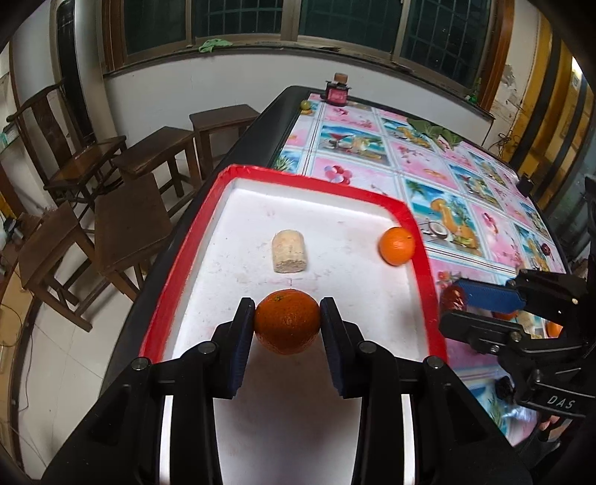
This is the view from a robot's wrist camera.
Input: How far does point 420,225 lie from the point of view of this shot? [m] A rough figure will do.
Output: ~0.26 m
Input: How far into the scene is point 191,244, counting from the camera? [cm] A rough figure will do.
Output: ~17 cm
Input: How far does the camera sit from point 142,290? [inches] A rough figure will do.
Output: ~7 in
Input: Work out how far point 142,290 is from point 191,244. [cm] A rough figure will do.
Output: ~7 cm
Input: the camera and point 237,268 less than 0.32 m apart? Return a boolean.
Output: true
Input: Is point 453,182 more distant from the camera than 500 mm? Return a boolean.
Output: false
